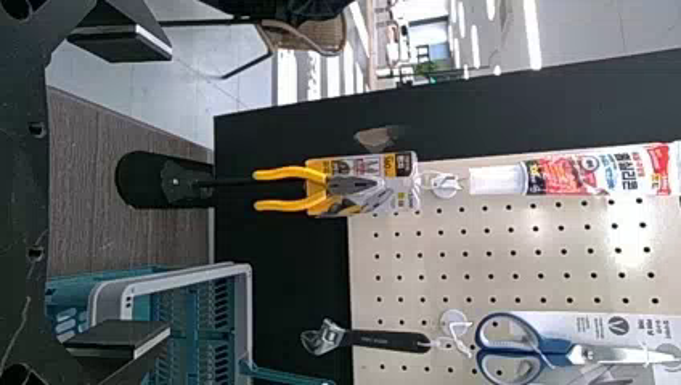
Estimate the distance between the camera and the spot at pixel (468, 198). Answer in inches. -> 18.1 inches or so.
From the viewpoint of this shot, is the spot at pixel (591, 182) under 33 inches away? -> yes
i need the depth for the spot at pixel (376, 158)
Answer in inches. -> It's about 16.3 inches away.
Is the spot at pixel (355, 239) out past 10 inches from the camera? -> yes
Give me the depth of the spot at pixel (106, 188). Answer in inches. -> Estimated at 16.8 inches.
